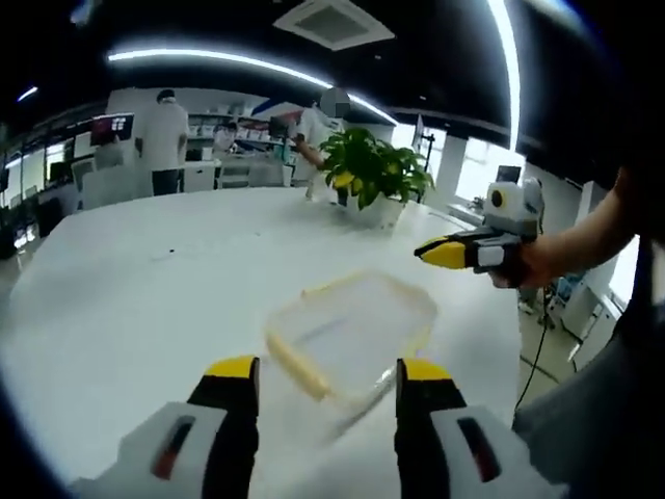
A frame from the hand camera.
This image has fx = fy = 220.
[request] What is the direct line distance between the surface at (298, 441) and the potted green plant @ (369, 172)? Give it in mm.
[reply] roughly 650 mm
